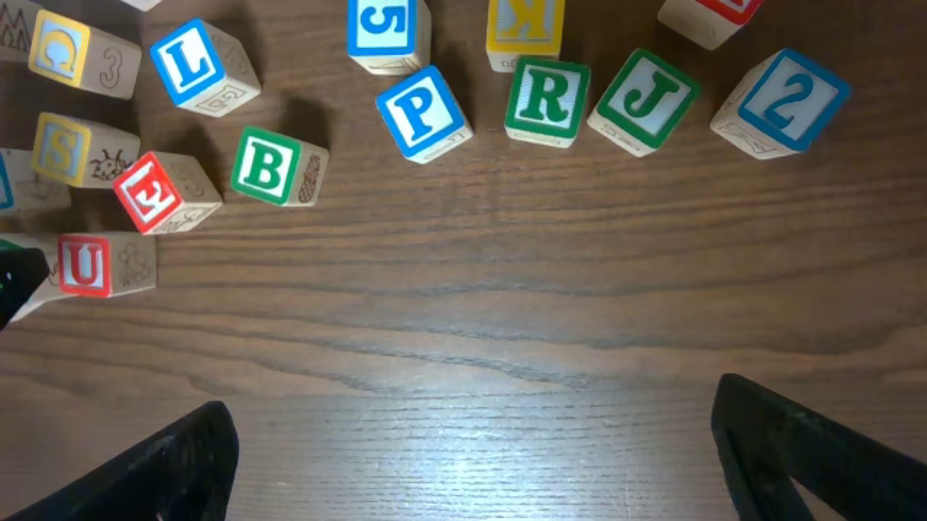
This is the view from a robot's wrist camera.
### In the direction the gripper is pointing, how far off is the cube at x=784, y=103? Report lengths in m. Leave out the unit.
0.113

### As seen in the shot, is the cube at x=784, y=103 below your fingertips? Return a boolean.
False

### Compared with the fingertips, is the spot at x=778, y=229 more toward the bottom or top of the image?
Top

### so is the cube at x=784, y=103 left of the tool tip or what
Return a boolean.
False

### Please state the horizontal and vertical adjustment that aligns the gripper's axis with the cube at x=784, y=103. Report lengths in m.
right by 0.122 / up by 0.051

